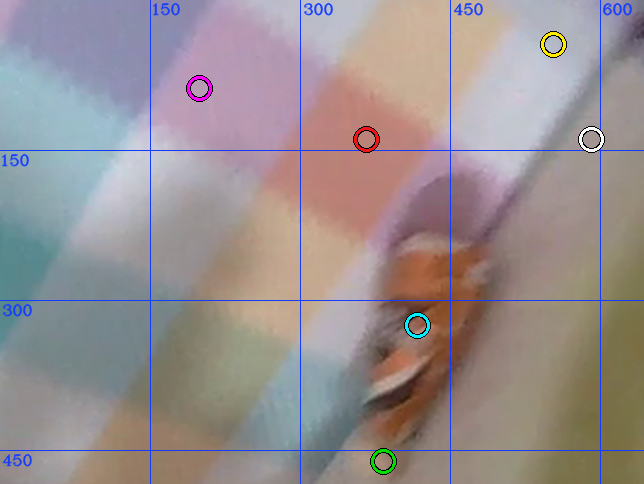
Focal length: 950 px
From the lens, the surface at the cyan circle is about 61 cm away.
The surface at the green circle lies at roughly 63 cm from the camera.
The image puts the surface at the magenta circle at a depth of 57 cm.
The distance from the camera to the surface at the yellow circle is 64 cm.
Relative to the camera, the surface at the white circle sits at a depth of 63 cm.
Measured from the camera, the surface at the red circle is 62 cm away.
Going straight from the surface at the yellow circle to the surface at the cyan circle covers 21 cm.
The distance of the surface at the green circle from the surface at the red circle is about 21 cm.
